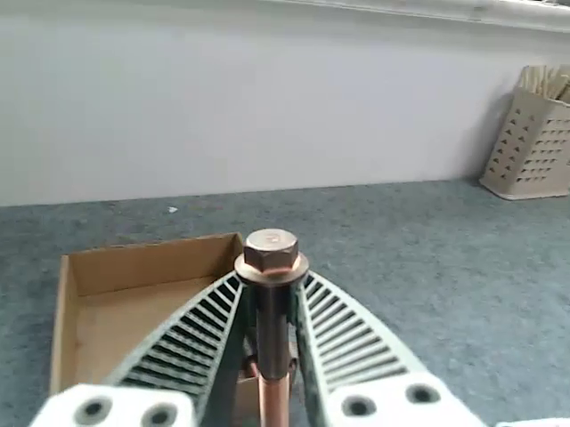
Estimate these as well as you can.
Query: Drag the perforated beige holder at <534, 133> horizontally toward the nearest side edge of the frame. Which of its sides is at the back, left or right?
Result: left
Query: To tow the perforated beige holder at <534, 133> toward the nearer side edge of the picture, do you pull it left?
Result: no
